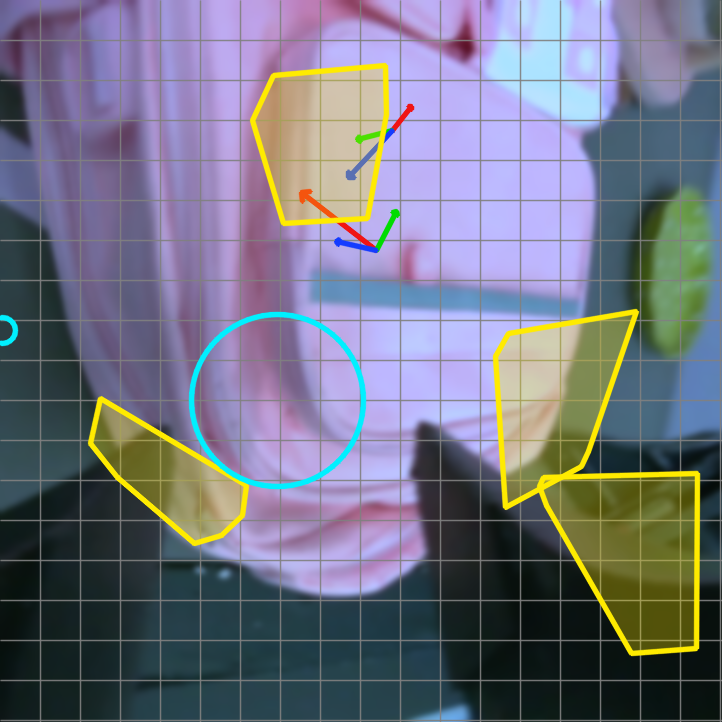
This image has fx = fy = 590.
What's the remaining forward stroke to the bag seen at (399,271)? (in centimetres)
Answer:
8.8 centimetres
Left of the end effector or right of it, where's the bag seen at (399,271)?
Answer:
Right
